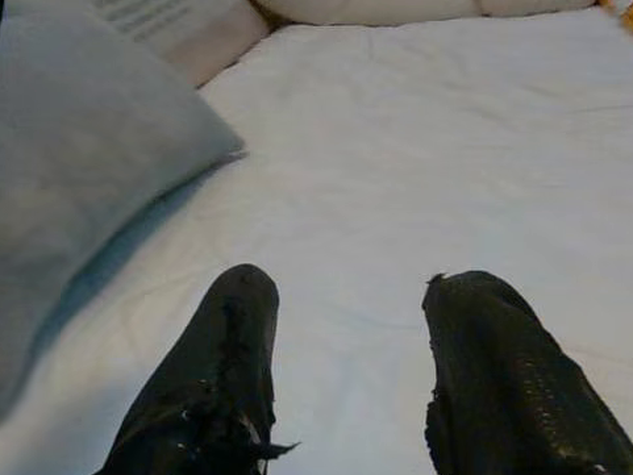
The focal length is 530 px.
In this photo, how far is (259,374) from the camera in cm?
7.5

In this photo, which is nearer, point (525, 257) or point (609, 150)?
point (525, 257)

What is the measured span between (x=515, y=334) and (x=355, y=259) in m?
0.363

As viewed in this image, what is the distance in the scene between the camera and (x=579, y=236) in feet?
1.456

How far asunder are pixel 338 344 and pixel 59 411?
0.180 metres

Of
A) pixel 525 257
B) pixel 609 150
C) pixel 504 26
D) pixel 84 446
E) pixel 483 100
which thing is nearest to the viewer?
pixel 84 446

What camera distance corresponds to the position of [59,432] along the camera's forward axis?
32.0cm

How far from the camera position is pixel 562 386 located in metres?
0.064

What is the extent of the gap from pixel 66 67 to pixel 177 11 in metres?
0.478

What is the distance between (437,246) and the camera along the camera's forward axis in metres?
0.446

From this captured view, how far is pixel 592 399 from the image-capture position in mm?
64

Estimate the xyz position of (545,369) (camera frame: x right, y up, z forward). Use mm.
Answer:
(29, -17, 67)

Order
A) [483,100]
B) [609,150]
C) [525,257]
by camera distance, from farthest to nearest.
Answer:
[483,100] > [609,150] > [525,257]

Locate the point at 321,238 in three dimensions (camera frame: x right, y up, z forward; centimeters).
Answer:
(0.4, -0.2, 46.1)

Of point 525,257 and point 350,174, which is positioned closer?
point 525,257

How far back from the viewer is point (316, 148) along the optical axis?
2.065ft

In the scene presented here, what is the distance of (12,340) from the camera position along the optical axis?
0.344 metres

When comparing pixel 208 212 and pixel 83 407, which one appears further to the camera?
pixel 208 212

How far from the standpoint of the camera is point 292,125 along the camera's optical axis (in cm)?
69.6

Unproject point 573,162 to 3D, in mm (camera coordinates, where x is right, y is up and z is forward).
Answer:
(263, 76, 552)

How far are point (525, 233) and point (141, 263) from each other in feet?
1.056

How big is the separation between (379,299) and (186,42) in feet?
2.187

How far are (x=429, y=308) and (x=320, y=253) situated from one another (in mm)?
345
